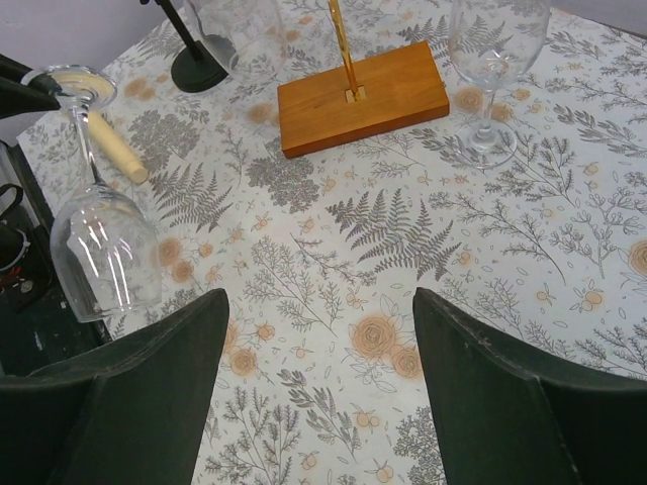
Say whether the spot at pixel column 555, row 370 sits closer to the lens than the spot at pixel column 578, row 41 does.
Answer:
Yes.
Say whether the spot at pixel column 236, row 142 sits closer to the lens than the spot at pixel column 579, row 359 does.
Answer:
No.
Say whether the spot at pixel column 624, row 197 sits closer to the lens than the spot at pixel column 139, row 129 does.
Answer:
Yes.
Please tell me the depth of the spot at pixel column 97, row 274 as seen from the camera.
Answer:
Approximately 30.0 centimetres.
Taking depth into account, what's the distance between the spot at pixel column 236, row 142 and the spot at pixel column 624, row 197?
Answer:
Approximately 46.8 centimetres.
